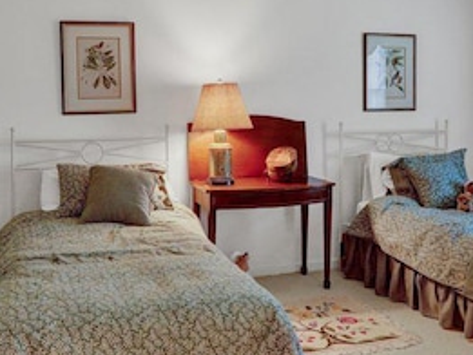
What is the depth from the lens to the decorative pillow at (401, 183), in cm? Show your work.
Edge pixels: (398, 159), (418, 202)
Actual size parallel to the image plane ≈ 34.3 cm
Apparent size = √((418 - 398)² + (202 - 159)²) = 47 px
Focal length ≈ 560 px
Depth = focal length × actual size / apparent size = 560 × 34.3 / 47 = 408.7 cm
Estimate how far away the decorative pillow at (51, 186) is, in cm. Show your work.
Edge pixels: (50, 168), (50, 211)
Actual size parallel to the image plane ≈ 27.2 cm
Apparent size = 211 - 168 = 43 px
Depth = focal length × actual size / apparent size = 560 × 27.2 / 43 = 354.2 cm
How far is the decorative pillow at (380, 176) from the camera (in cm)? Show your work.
Edge pixels: (377, 151), (377, 198)
Actual size parallel to the image plane ≈ 36.5 cm
Apparent size = 198 - 151 = 47 px
Depth = focal length × actual size / apparent size = 560 × 36.5 / 47 = 434.9 cm
